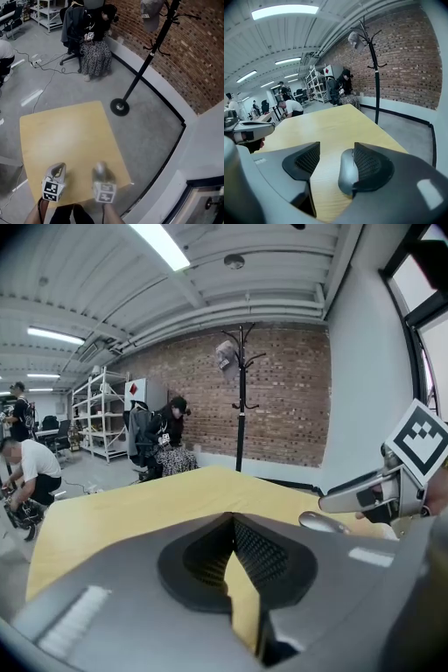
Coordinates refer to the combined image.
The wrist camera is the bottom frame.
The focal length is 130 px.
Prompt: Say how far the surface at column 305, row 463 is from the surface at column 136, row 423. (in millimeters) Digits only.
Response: 2348

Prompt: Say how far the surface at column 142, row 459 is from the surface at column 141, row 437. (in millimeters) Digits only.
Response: 280

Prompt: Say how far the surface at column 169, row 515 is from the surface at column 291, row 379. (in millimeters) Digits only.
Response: 2028

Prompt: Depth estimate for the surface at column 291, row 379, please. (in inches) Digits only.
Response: 62.6

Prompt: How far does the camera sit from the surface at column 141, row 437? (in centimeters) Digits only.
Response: 151.2

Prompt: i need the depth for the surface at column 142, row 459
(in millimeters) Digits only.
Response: 1452

